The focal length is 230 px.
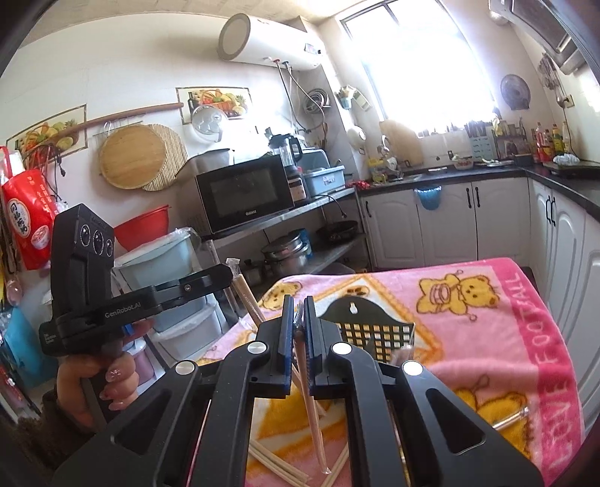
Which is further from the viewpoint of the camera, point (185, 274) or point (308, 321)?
point (185, 274)

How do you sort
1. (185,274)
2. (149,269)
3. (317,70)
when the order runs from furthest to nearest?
(317,70) → (185,274) → (149,269)

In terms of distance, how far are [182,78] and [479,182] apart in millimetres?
1993

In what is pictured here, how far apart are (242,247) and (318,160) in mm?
901

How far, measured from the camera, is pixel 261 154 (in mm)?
1527

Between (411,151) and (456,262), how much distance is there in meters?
1.022

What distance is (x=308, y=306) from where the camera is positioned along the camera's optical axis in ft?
0.362

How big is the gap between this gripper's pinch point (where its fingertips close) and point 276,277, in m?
1.124

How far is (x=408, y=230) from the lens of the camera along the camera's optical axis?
58.90 inches

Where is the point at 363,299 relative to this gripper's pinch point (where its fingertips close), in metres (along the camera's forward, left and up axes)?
(0.167, -0.087, -0.036)

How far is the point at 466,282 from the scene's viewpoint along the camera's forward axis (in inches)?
18.29

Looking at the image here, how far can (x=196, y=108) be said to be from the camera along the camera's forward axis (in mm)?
1147

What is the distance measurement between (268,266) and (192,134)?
91.2cm

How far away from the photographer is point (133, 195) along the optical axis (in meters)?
0.922

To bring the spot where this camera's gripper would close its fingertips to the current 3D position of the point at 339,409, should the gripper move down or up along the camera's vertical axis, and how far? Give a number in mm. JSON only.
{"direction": "down", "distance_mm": 214}

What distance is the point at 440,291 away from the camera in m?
0.479

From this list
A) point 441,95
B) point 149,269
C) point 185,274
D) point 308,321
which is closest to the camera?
point 308,321

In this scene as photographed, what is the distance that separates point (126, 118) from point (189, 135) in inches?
16.63

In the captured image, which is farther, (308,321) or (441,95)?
(441,95)

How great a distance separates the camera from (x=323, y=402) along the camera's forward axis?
0.307 m

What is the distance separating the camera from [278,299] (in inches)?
28.74

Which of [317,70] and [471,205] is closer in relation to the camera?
[471,205]

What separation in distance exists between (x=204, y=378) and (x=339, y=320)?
0.283 m

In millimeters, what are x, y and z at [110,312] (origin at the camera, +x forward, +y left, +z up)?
(103, 117, -41)

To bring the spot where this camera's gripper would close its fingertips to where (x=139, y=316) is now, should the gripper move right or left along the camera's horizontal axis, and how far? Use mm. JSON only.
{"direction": "left", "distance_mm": 102}

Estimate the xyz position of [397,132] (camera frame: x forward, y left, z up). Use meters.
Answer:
(1.719, -0.877, 1.007)

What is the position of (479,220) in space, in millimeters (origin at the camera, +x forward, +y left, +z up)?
(1114, -1141, 161)
